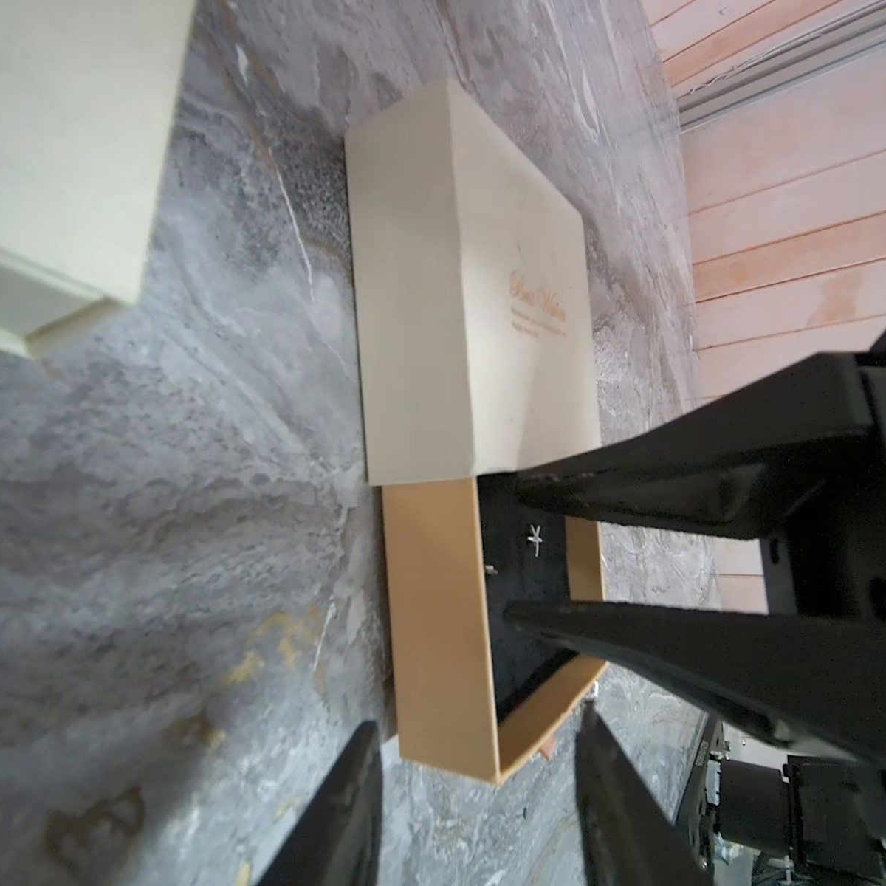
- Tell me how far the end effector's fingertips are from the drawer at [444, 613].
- The distance separating the drawer at [444, 613] from the fingertips is 1.3 in.
